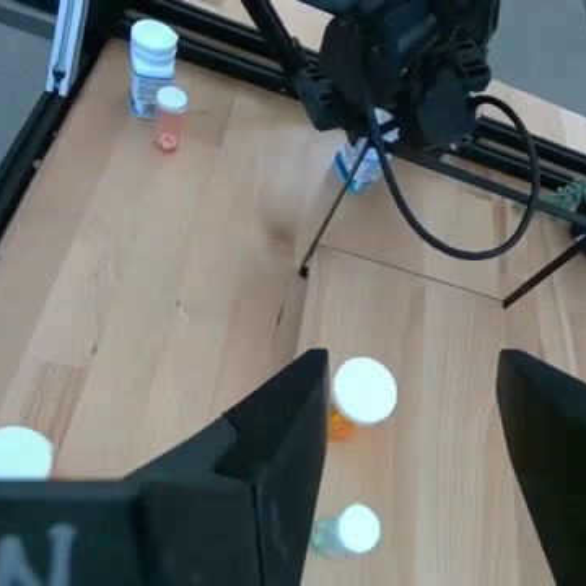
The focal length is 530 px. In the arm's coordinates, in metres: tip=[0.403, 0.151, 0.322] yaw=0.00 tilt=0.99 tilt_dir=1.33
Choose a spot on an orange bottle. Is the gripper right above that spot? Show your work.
Orange bottle: pixel (358, 399)
Where the gripper would land: (214, 563)
Error right in the image ≈ 0.068 m
Error up in the image ≈ 0.089 m
Image right, in the arm's axes = (cos(yaw), sin(yaw)) = (cos(0.00), sin(0.00)) = (1.000, 0.000)
Image up, in the arm's axes = (-sin(yaw), cos(yaw)) = (0.000, 1.000)
Move = error right * image right + error up * image up = 0.068 * (1.000, 0.000) + 0.089 * (0.000, 1.000) = (0.068, 0.089) m
Target = tip + move = (0.403, 0.151) + (0.068, 0.089) = (0.471, 0.240) m
Length of the move = sqrt(0.068^2 + 0.089^2) = 0.112 m
Lined up (within 0.02 m)? 0.112 >= 0.02, so no
